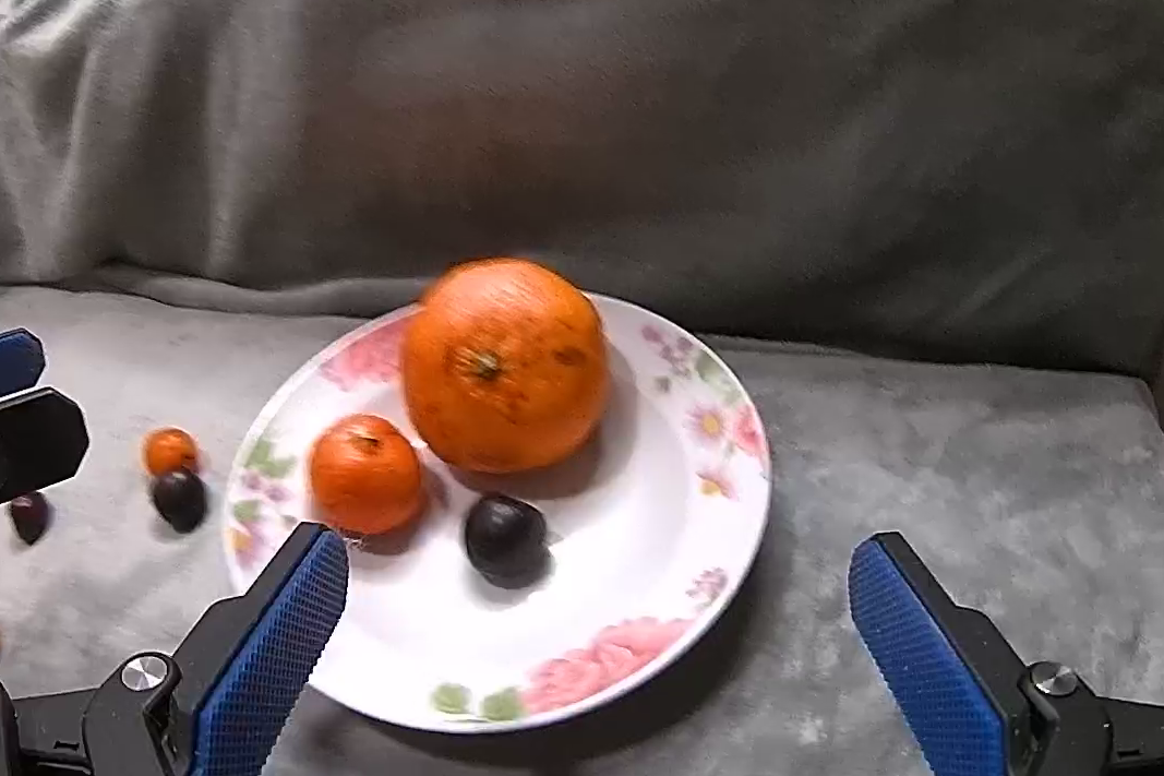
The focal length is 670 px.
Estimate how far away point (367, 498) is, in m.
0.201
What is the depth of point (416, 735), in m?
0.166
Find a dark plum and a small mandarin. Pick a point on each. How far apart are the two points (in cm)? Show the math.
Dark plum: pixel (503, 539), depth ~ 19.9 cm
Small mandarin: pixel (366, 476), depth ~ 20.1 cm
Gap across the image ~ 4.8 cm
Depth gap = 20.1 - 19.9 = 0.2 cm
Total distance = sqrt(gap across the image**2 + depth gap**2) = sqrt(4.8**2 + 0.2**2) = 4.8 cm
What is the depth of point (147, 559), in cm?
21.4
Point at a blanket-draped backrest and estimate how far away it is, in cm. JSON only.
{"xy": [589, 78], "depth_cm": 23.4}
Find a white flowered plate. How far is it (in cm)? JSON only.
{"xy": [674, 523], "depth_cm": 20.5}
